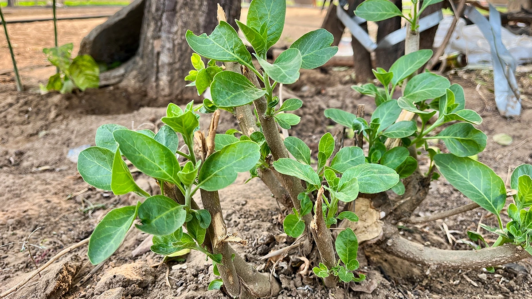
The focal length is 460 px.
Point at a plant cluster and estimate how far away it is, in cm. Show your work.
Position in the image: (71, 70)
Edge pixels: (42, 52), (99, 81)
Apparent size = √((99 - 42)² + (81 - 52)²) = 64 px
True size ≈ 16.8 cm
Depth = focal length · true size / apparent size = 460 · 16.8 / 64 = 120.8 cm
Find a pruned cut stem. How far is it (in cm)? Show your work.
Position in the image: (216, 234)
Edge pixels: (196, 132), (248, 297)
Apparent size = √((248 - 196)² + (297 - 132)²) = 173 px
True size ≈ 18.3 cm
Depth = focal length · true size / apparent size = 460 · 18.3 / 173 = 48.7 cm
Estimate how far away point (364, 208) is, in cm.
61.3
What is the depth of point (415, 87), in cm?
58.5
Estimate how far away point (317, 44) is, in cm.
43.0
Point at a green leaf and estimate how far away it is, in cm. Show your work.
Position in the image: (473, 180)
Edge pixels: (436, 155), (504, 203)
Apparent size = √((504 - 436)² + (203 - 155)²) = 83 px
True size ≈ 10.2 cm
Depth = focal length · true size / apparent size = 460 · 10.2 / 83 = 56.5 cm
